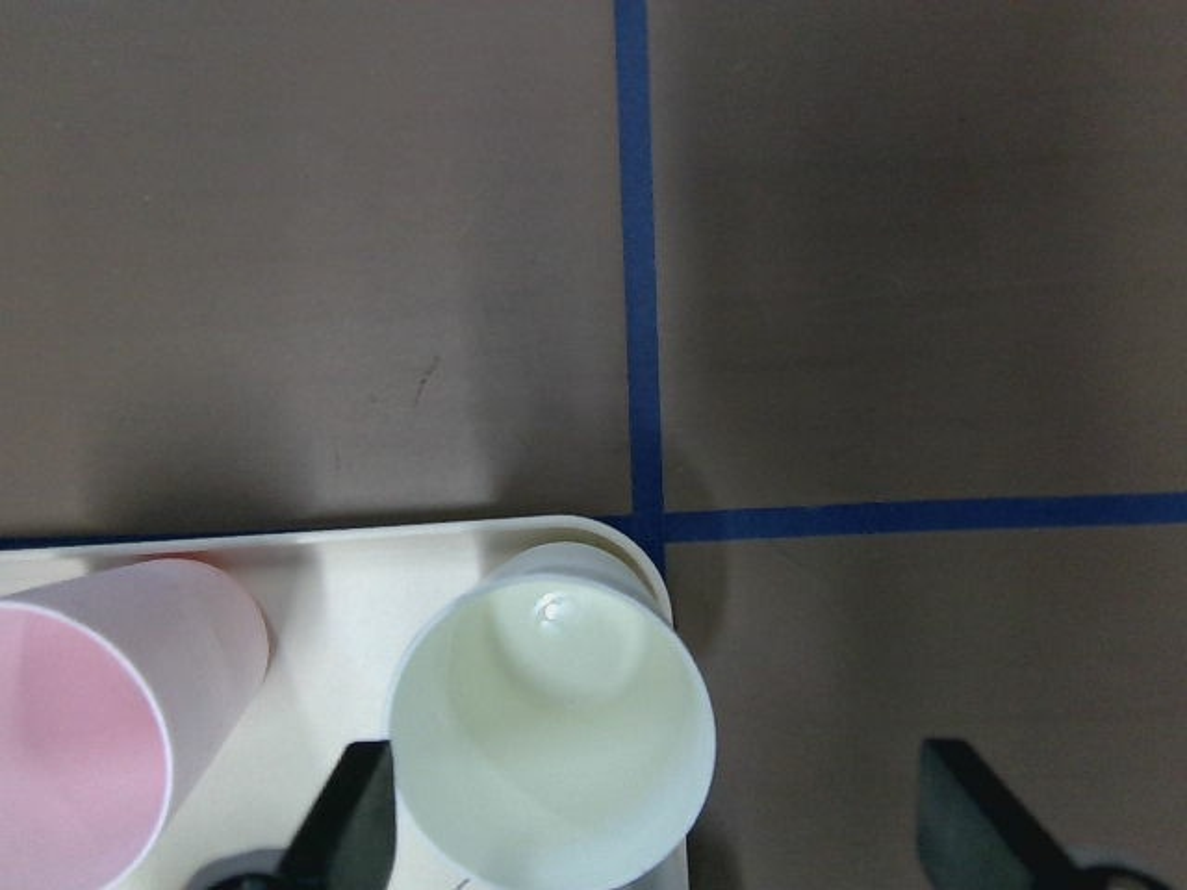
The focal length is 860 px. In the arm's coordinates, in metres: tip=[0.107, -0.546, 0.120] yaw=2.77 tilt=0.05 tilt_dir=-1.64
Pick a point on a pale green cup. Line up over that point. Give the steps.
Pale green cup: pixel (555, 744)
Spot straight below the gripper: (646, 614)
Offset right in the picture: about -0.029 m
Offset up in the picture: about -0.041 m
Picture right, in the arm's axes = (cos(yaw), sin(yaw)) = (cos(2.77), sin(2.77)) = (-0.932, 0.363)
Picture up, in the arm's axes = (-sin(yaw), cos(yaw)) = (-0.363, -0.932)
Move = offset right * picture right + offset up * picture up = -0.029 * (-0.932, 0.363) + (-0.041) * (-0.363, -0.932) = (0.042, 0.028) m
Target = tip + move = (0.107, -0.546) + (0.042, 0.028) = (0.149, -0.518) m
Length of the move = sqrt(0.042^2 + 0.028^2) = 0.050 m
Already lined up (within 0.02 m)? 0.050 >= 0.02, so no
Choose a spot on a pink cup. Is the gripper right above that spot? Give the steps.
Pink cup: pixel (95, 724)
Spot straight below the gripper: (646, 614)
Offset right in the picture: about -0.167 m
Offset up in the picture: about -0.029 m
Picture right, in the arm's axes = (cos(yaw), sin(yaw)) = (cos(2.77), sin(2.77)) = (-0.932, 0.363)
Picture up, in the arm's axes = (-sin(yaw), cos(yaw)) = (-0.363, -0.932)
Move = offset right * picture right + offset up * picture up = -0.167 * (-0.932, 0.363) + (-0.029) * (-0.363, -0.932) = (0.166, -0.034) m
Target = tip + move = (0.107, -0.546) + (0.166, -0.034) = (0.273, -0.580) m
Length of the move = sqrt(0.166^2 + (-0.034)^2) = 0.169 m
Lined up (within 0.02 m)? 0.169 >= 0.02, so no
